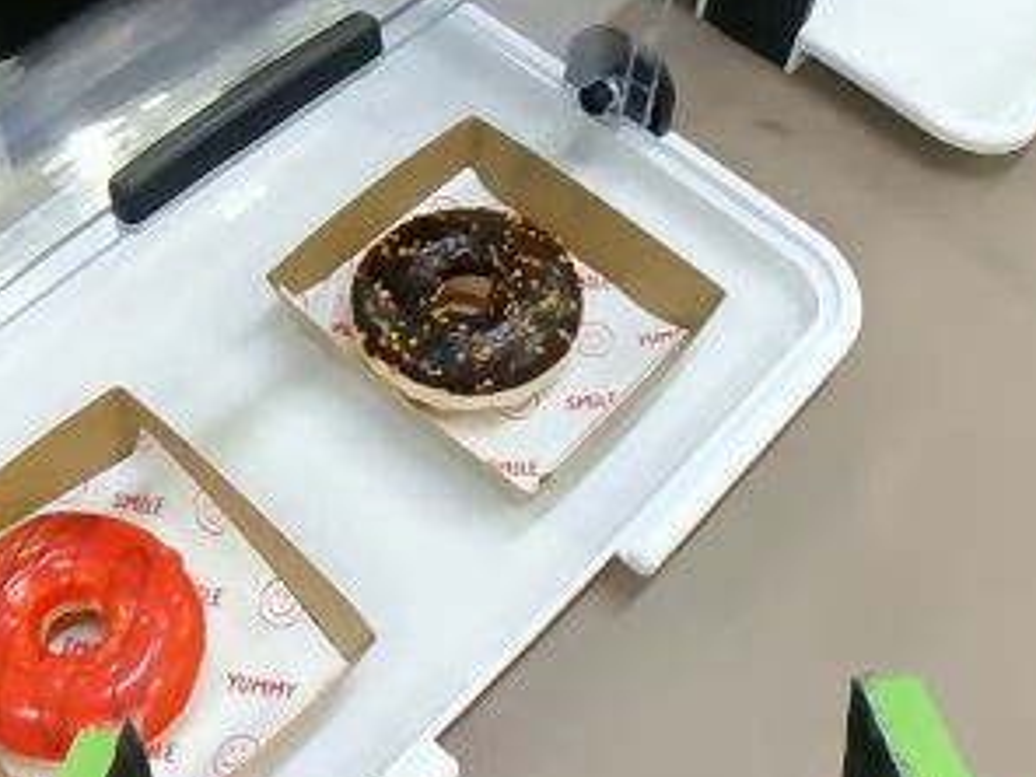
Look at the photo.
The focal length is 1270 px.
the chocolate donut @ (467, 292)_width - 9.2 cm.
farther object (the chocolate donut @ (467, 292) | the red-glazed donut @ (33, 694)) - The chocolate donut.
